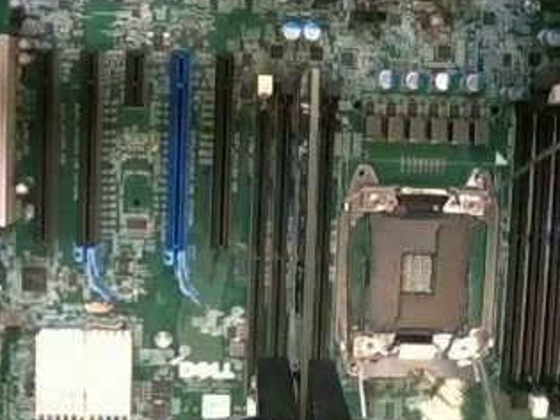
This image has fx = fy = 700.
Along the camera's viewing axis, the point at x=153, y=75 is 0.322m out.
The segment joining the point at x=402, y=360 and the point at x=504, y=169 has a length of 0.104m.
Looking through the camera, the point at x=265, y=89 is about 0.309m away.
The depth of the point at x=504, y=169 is 0.342m.
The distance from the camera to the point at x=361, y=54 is 0.329m.
